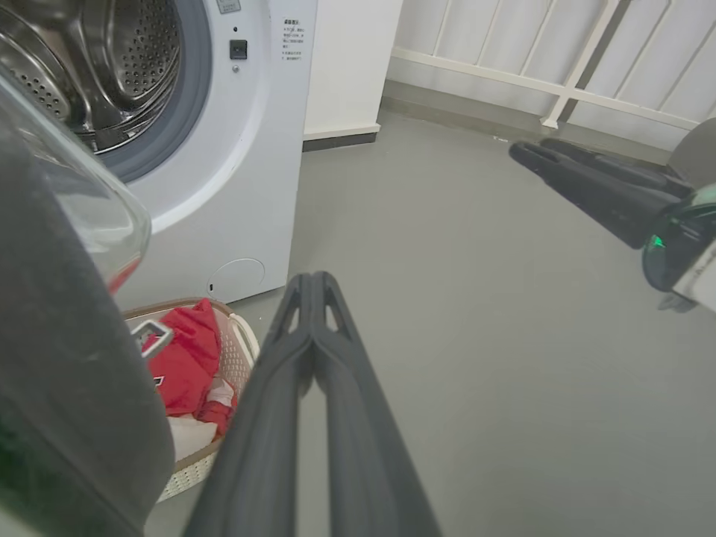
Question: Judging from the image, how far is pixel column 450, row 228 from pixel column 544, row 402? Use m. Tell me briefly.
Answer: About 0.533 m apart.

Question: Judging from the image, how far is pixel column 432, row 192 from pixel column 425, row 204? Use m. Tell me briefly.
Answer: About 0.089 m apart.

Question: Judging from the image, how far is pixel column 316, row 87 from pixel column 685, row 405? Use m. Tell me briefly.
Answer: About 1.235 m apart.

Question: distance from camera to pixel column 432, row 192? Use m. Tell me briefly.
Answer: 1.231 m or so.

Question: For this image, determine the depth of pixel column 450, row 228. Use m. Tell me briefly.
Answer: 1.099 m from the camera.

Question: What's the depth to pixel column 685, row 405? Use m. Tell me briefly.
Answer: Close to 0.785 m.

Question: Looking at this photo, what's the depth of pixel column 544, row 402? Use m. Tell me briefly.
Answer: Somewhere near 0.728 m.

